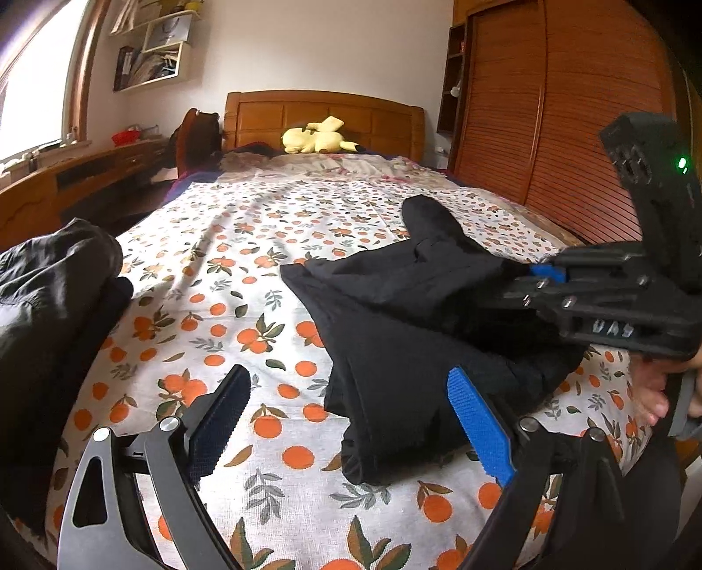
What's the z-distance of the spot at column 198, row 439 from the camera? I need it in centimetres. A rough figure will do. 6
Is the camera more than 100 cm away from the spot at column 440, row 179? Yes
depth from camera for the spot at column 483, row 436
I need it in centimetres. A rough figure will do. 7
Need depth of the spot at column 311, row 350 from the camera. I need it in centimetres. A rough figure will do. 26
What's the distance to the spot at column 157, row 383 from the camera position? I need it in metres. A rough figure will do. 0.18
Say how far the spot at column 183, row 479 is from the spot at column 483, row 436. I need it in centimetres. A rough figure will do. 9
